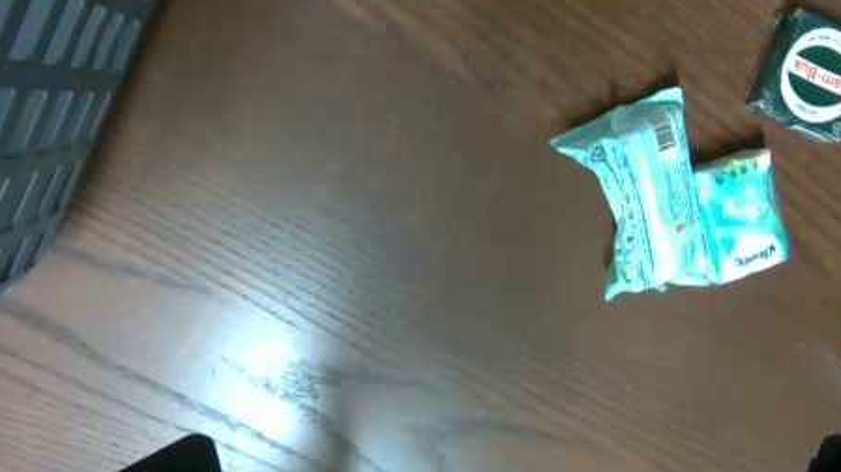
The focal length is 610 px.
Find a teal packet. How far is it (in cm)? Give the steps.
Location: (628, 145)
Edge pixels: (615, 110), (643, 289)
Span in pixels = sqrt((643 - 615)**2 + (289 - 110)**2) = 181 px
Actual span ~ 10.7 cm
Depth = focal length * actual span / span in pixels = 610 * 10.7 / 181 = 36.1 cm
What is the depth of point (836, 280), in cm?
42.9
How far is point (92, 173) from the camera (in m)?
0.329
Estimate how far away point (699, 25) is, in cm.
37.5
